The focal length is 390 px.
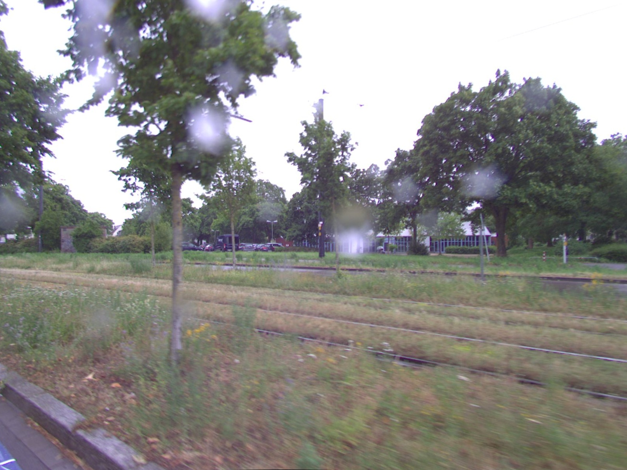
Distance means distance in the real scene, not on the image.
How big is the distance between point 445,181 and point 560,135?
7816 mm

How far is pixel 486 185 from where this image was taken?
2478 cm

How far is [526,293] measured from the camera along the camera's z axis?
9790mm

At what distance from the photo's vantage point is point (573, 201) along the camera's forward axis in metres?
23.2

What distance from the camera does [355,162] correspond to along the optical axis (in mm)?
14449

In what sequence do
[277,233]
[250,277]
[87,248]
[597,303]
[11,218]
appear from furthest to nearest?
1. [277,233]
2. [11,218]
3. [87,248]
4. [250,277]
5. [597,303]

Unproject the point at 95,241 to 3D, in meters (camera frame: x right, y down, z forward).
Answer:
(-24.42, 0.70, 42.04)

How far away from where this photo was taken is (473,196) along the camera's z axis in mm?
24735

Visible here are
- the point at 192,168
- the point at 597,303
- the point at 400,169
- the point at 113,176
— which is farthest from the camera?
the point at 400,169

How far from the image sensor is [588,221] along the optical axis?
43505 mm

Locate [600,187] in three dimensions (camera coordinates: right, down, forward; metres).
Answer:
(18.97, -3.09, 27.41)

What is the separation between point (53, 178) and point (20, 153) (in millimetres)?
853

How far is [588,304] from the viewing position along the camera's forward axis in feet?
28.4

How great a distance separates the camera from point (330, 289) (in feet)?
39.2

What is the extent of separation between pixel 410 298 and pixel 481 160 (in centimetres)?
2069

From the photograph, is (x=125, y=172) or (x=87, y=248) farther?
(x=87, y=248)

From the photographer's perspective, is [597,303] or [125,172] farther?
[125,172]

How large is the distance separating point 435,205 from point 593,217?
27.1 metres

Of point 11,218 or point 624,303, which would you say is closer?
point 624,303

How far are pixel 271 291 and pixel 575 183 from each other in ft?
74.2

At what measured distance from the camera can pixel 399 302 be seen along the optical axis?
9691mm

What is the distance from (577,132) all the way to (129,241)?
1498 inches

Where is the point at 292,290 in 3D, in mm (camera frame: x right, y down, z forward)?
(-697, 1716, 12400)
